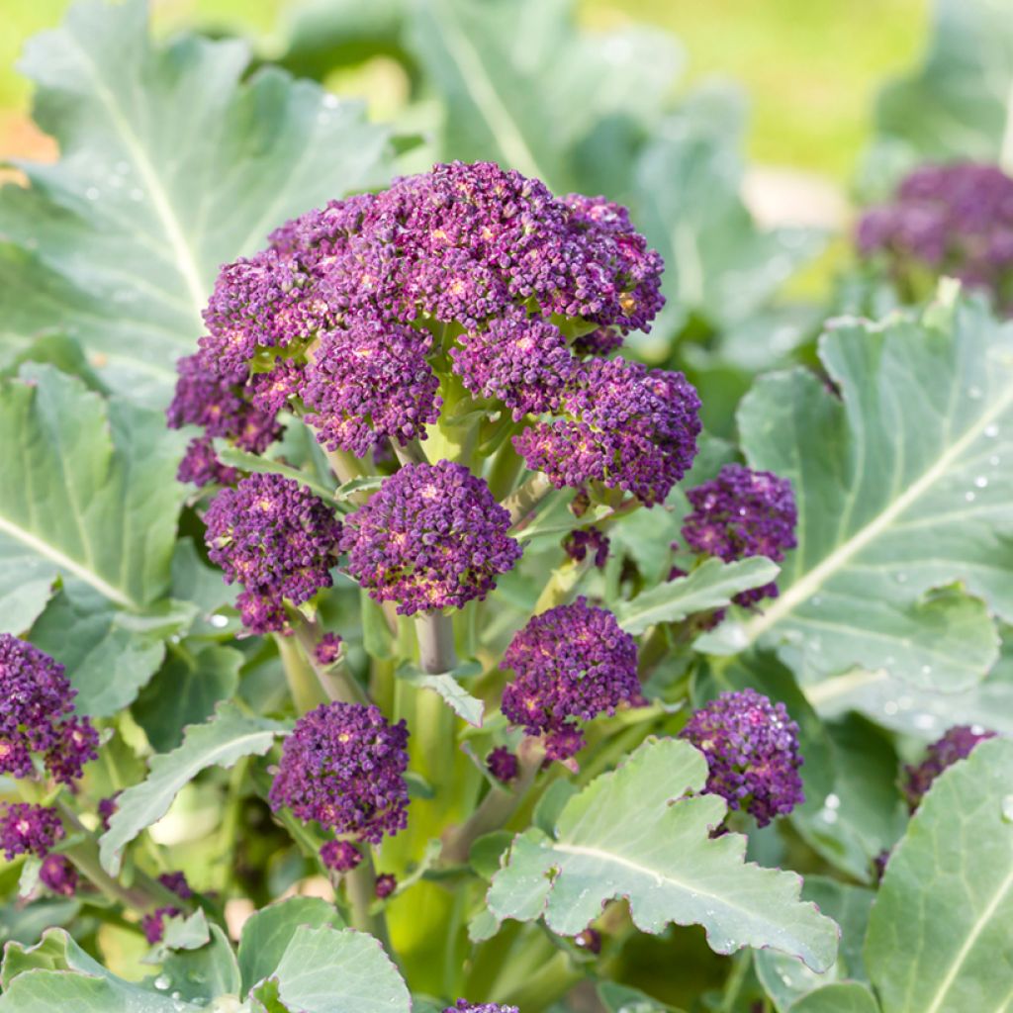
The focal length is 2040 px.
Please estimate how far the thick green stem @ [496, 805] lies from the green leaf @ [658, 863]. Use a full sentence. From the thick green stem @ [496, 805] to the green leaf @ [658, 863] it is 6.6 cm.
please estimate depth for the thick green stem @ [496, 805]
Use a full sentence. The distance from the camera to the thick green stem @ [496, 805] is 52.3 cm.
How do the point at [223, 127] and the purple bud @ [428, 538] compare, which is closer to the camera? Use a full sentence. Out of the point at [223, 127] and the purple bud @ [428, 538], closest to the camera is the purple bud @ [428, 538].
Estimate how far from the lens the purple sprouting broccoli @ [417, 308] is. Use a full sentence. The photo places the purple sprouting broccoli @ [417, 308] at a depth of 46.1 cm.
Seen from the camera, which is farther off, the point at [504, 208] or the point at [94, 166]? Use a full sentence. Ranking the point at [504, 208] and the point at [94, 166] by depth, the farther comes out as the point at [94, 166].
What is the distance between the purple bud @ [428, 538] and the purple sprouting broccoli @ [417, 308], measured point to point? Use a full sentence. Taking depth into account, the purple bud @ [428, 538] and the purple sprouting broccoli @ [417, 308] are 5.5 cm apart.
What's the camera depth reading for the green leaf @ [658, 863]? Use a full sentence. The photo places the green leaf @ [658, 863] at a depth of 46.9 cm.
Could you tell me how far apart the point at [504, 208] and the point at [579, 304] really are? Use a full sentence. The point at [579, 304] lies at a distance from the point at [504, 208] of about 2.8 cm.
